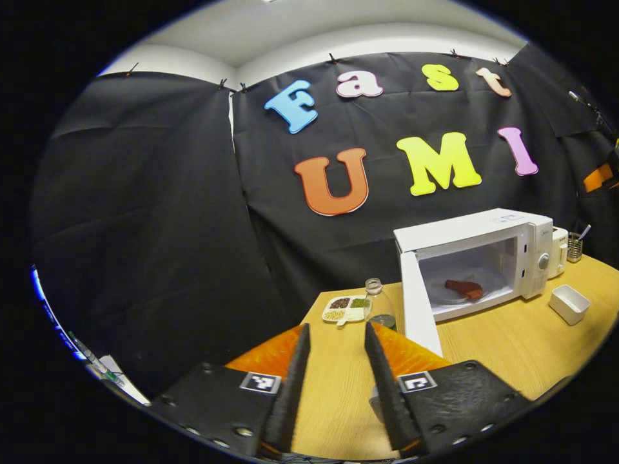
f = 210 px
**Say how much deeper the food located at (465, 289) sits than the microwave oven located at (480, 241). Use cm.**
9.5 cm

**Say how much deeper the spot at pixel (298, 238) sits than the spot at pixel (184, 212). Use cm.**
21.0 cm

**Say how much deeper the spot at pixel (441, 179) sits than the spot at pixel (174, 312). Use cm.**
14.6 cm

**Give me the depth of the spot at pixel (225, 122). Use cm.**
78.4 cm

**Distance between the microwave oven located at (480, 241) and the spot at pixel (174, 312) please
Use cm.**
87.8 cm

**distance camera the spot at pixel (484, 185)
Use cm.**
61.4 cm

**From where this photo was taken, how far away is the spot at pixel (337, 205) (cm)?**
79.9 cm

